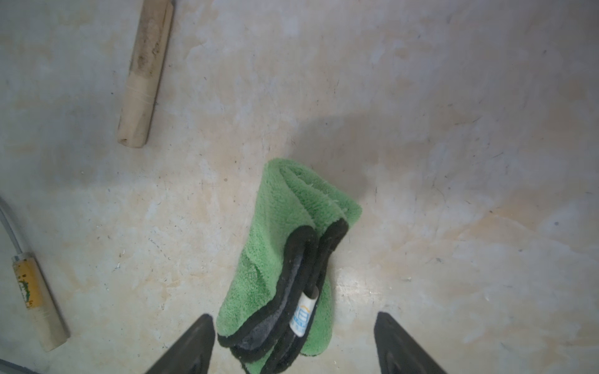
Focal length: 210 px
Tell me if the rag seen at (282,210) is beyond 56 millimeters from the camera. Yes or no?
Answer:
Yes.
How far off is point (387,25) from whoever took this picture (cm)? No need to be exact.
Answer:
Approx. 15 centimeters.
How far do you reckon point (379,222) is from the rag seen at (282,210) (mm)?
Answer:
Approx. 89 millimeters.
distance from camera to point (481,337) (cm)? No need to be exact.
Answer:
Approx. 16 centimeters.
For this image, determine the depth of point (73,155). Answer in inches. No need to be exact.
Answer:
Approx. 10 inches.
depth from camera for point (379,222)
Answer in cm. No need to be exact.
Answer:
Approx. 17 centimeters.
